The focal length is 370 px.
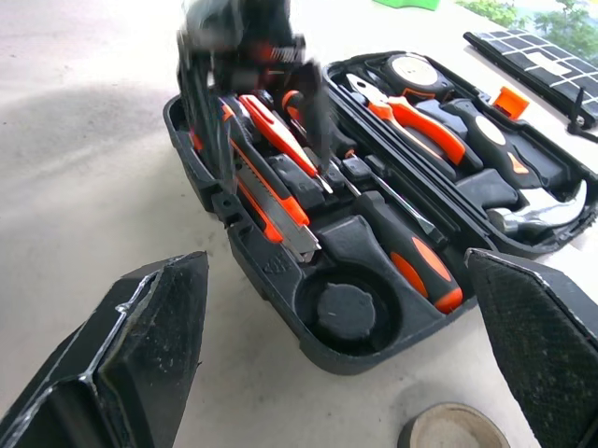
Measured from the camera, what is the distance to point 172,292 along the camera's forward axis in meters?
0.075

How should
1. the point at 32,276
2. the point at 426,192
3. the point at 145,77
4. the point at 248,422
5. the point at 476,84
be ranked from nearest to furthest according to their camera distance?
the point at 248,422, the point at 32,276, the point at 426,192, the point at 145,77, the point at 476,84

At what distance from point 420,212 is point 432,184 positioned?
0.022 metres

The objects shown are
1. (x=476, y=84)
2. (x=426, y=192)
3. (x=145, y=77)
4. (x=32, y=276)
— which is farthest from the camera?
(x=476, y=84)

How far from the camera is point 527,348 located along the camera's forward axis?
7.2 cm

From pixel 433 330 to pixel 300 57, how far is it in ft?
0.580

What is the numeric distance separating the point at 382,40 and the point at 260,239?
0.368 m

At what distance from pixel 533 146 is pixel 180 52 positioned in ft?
0.961

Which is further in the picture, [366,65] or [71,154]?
[366,65]

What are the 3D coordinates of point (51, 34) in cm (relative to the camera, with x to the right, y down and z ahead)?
(-25.1, -20.0, 37.5)

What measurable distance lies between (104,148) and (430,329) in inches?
10.35

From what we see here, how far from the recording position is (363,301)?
0.685ft

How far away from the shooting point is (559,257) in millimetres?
272

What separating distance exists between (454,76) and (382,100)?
94mm

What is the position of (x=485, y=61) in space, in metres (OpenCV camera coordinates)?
(0.244, -0.212, 0.467)

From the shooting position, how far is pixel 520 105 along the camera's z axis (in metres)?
0.328

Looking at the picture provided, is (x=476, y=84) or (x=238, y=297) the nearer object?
(x=238, y=297)

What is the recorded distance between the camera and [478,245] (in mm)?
239

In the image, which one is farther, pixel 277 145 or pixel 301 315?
pixel 277 145

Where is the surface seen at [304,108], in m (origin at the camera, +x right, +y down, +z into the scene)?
(0.006, -0.083, 0.260)

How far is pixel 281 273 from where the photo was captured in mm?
207

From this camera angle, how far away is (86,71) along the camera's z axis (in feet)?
1.120

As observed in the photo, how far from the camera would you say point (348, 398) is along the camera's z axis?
19.3 cm
